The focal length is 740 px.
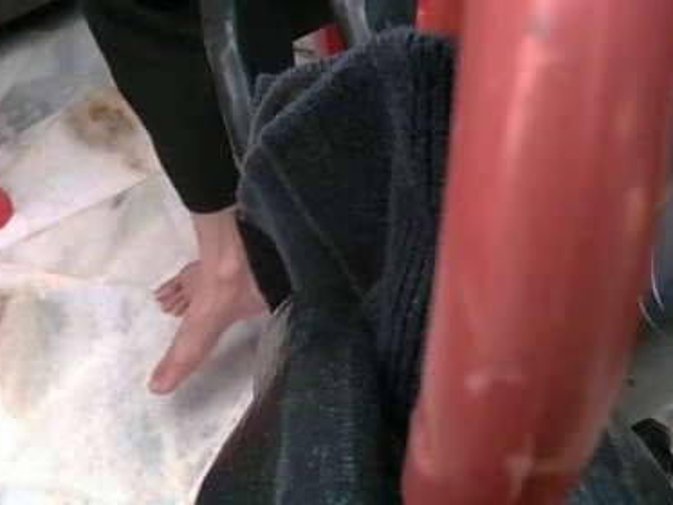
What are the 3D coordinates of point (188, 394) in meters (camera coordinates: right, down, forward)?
(-0.196, 0.187, 0.963)

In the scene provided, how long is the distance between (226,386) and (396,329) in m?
0.911

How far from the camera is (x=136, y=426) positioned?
3.128ft

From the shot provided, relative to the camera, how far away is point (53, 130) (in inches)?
50.15

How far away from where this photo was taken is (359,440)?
0.064m

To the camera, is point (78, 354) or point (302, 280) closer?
point (302, 280)

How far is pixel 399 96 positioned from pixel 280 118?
21 mm

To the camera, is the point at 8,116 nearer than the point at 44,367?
No

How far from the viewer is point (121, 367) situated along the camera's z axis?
1004 millimetres

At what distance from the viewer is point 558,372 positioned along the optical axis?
0.187 ft

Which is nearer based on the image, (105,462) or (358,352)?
(358,352)

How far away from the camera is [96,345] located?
3.379 ft

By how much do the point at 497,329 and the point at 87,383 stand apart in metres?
1.023

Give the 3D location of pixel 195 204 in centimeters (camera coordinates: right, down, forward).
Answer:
(-15.4, -5.2, 80.3)

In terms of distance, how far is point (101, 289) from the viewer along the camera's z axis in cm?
107.8

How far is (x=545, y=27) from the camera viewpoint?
0.169 feet

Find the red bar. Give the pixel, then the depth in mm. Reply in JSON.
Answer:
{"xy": [540, 204], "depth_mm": 53}

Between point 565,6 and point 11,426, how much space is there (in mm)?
1075
